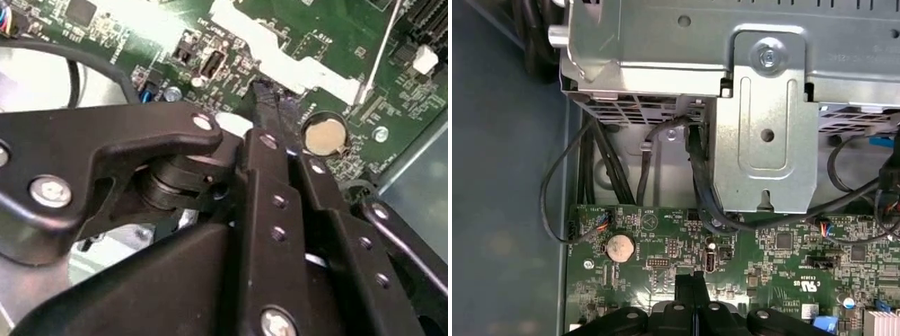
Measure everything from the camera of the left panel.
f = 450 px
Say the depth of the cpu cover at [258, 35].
189 millimetres.
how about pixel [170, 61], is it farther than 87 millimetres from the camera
Yes.
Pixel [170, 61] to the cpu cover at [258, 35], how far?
40 millimetres.
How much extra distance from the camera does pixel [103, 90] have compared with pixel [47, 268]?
149 millimetres.
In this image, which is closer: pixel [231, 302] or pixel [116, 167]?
Pixel [231, 302].
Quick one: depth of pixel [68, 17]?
188 millimetres.
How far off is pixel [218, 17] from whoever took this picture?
186 millimetres.
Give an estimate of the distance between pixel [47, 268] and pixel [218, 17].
141 millimetres.
